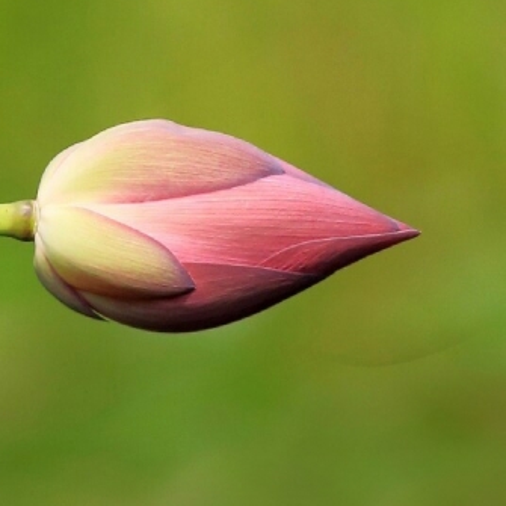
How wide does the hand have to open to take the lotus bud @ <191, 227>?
4.0 centimeters.
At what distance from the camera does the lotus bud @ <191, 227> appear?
53.1 centimeters.
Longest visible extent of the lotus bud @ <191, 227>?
7.5 centimeters.
